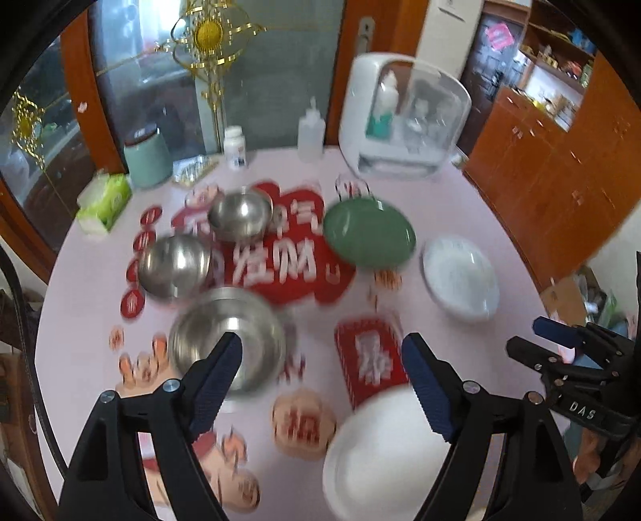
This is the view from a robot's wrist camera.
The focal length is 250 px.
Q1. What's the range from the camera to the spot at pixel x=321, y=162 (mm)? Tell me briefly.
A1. Close to 568 mm.

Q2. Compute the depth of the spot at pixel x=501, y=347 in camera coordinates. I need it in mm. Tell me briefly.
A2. 352 mm, roughly.

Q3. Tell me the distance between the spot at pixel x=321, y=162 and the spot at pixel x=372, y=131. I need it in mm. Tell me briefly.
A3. Roughly 162 mm in a straight line.

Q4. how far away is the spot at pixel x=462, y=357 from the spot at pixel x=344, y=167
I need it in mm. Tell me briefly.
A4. Around 486 mm, point to point.

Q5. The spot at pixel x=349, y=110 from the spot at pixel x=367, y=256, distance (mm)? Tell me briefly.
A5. It comes to 325 mm.

